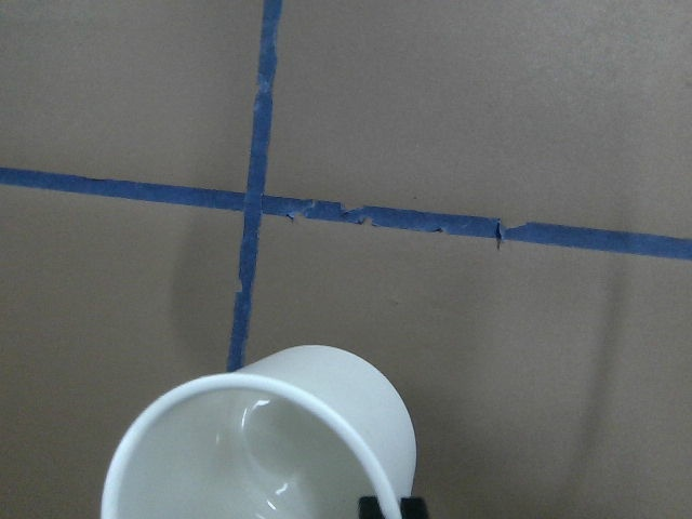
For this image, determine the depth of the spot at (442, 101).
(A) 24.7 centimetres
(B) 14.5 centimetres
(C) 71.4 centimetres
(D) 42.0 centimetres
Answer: (A) 24.7 centimetres
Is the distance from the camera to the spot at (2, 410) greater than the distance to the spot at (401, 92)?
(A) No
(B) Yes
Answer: (B) Yes
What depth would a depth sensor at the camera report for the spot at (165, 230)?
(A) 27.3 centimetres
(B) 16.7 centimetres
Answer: (A) 27.3 centimetres
